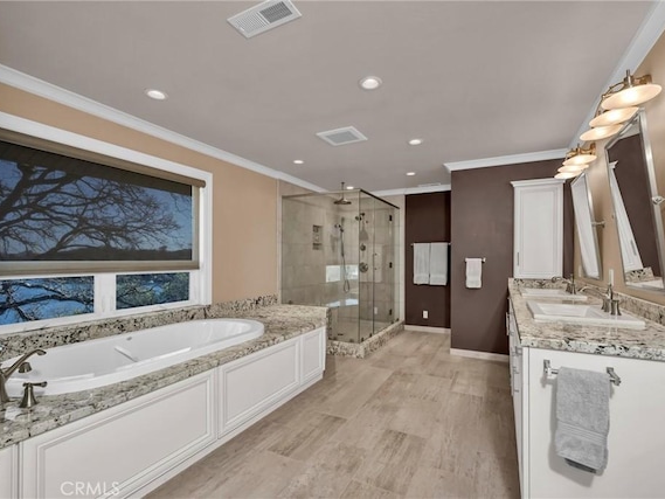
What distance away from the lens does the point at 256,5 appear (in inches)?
61.5

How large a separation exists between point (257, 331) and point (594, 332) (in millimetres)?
2207

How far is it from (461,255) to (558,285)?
1.07 metres

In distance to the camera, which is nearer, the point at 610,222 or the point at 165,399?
the point at 165,399

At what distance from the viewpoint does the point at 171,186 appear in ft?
10.6

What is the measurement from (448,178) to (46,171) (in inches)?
177

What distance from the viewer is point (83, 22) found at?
1.68m

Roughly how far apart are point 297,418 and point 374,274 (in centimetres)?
294

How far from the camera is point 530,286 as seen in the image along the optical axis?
3743mm

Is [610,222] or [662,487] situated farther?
[610,222]

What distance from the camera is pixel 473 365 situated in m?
3.93

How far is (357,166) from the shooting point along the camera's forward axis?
434 centimetres

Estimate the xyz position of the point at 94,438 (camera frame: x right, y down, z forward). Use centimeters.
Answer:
(-110, 87, 159)

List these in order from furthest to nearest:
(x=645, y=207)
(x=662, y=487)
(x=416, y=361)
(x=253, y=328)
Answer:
1. (x=416, y=361)
2. (x=253, y=328)
3. (x=645, y=207)
4. (x=662, y=487)

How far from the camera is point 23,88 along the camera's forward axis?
2.21 meters

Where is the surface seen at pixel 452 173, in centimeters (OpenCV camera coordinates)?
(152, -96, 427)

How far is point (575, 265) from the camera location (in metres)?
3.55

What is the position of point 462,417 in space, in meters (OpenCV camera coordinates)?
(1.03, 1.34, 2.68)

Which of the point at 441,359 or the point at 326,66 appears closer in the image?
the point at 326,66

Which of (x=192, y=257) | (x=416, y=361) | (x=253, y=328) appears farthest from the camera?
(x=416, y=361)

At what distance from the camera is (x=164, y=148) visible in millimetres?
3139

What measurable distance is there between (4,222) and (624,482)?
3.51m

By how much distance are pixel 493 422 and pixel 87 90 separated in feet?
12.5
